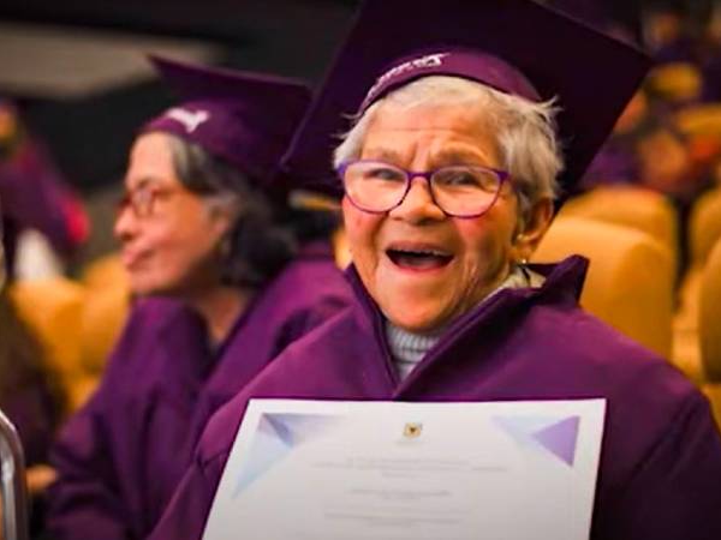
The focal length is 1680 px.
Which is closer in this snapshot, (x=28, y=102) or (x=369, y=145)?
(x=369, y=145)

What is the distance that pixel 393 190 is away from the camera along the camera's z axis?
179 cm

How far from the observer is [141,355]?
2.90m

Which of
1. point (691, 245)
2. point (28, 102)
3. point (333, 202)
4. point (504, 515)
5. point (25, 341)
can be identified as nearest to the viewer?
point (504, 515)

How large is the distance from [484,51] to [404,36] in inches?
3.8

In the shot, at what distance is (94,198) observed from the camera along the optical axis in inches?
368

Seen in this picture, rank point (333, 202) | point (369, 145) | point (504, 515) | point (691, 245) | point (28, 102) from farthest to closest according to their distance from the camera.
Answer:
point (28, 102)
point (691, 245)
point (333, 202)
point (369, 145)
point (504, 515)

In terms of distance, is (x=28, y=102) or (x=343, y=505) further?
(x=28, y=102)

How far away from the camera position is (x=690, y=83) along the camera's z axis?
6264mm

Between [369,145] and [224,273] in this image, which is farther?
[224,273]

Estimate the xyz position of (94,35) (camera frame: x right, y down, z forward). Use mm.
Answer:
(-1609, -1420, 10125)

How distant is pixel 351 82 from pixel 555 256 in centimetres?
67

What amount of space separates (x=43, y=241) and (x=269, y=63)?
10.1 ft

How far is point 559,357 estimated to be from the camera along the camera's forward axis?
5.51 ft

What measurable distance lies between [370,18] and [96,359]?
2257mm

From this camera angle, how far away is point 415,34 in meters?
1.85

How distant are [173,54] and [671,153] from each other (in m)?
4.98

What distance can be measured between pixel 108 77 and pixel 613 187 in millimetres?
6411

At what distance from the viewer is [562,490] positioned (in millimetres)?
1520

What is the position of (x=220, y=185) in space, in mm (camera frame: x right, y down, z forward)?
(-224, -136, 2684)

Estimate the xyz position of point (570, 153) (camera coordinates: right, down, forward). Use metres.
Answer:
(0.24, -0.14, 1.94)

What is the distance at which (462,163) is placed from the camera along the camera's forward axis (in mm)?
1753

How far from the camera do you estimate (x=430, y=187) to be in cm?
176
